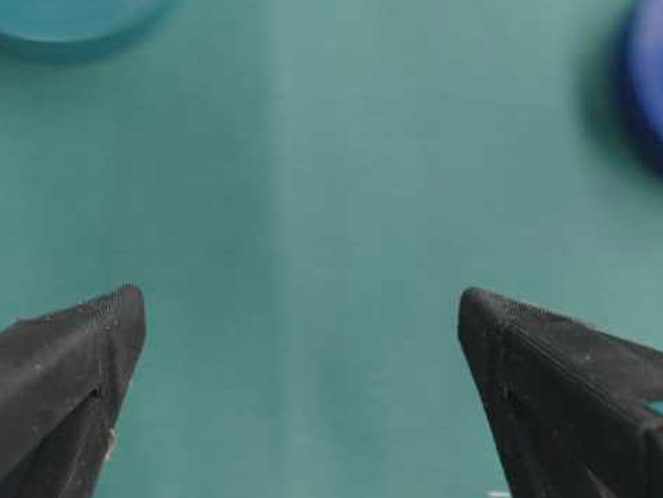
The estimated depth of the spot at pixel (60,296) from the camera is 237 millimeters.
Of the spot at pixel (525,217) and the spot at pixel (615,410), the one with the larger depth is the spot at pixel (525,217).
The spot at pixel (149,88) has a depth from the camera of 250 millimeters.
